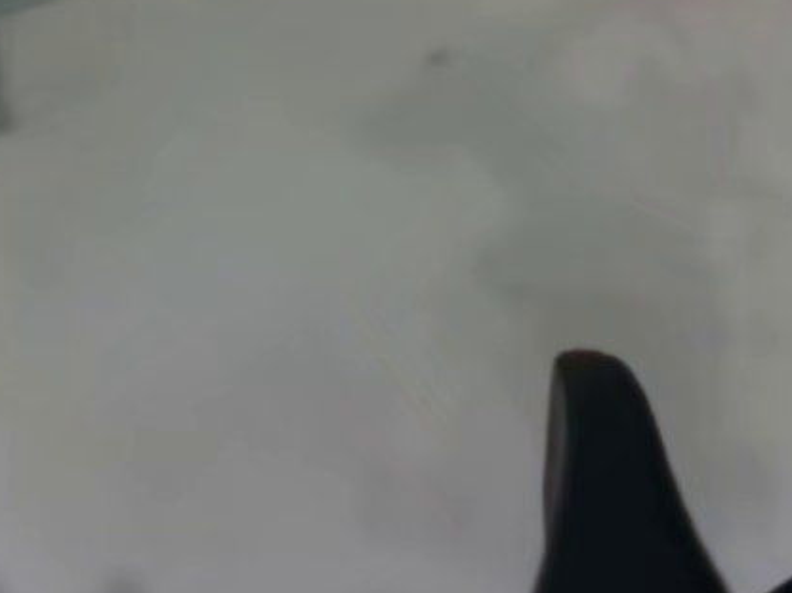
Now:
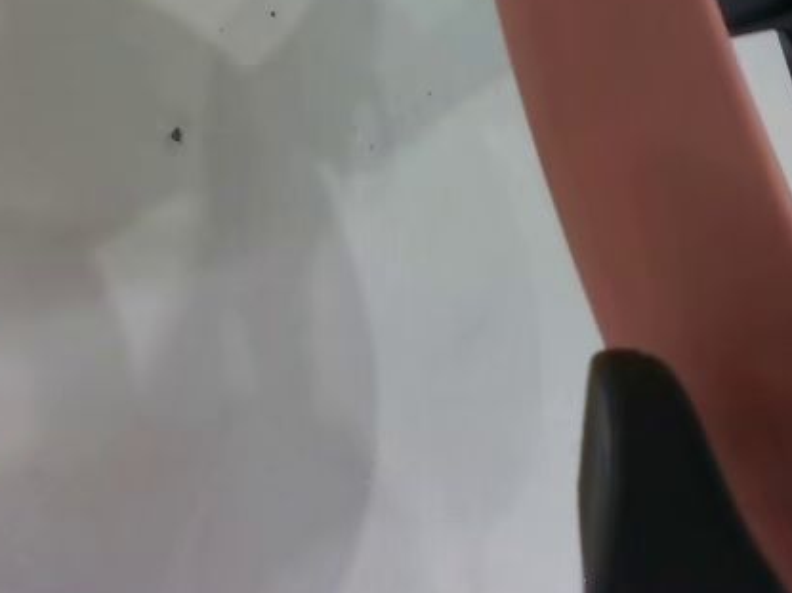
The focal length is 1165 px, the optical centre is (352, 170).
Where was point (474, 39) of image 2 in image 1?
[601, 123]
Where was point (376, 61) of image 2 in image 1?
[518, 153]
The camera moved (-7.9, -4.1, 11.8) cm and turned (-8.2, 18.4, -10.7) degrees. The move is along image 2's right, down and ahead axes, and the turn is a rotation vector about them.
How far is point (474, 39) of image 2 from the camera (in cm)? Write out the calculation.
In image 1: (601, 123)
Lens distortion: small
Corrected for the turn = (601, 123) rotated by (8.2, -18.4, 10.7) degrees = (245, -32)
Shift in x = 245 − 474 = -229 px
Pixels from centre = 245 − 352 = -107 px
Depth = (focal length × move right − pixels from centre × move ahead) ÷ shift = (1165 × (-7.9) − (-107) × 11.8) ÷ (-229) = (-9203.5 − (-1262.6)) ÷ (-229) = -7940.9 ÷ (-229) = 34.7 cm
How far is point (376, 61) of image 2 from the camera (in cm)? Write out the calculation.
In image 1: (518, 153)
Lens distortion: small
Corrected for the turn = (518, 153) rotated by (8.2, -18.4, 10.7) degrees = (158, -20)
Shift in x = 158 − 376 = -218 px
Pixels from centre = 158 − 352 = -194 px
Depth = (focal length × move right − pixels from centre × move ahead) ÷ shift = (1165 × (-7.9) − (-194) × 11.8) ÷ (-218) = (-9203.5 − (-2289.2)) ÷ (-218) = -6914.3 ÷ (-218) = 31.7 cm
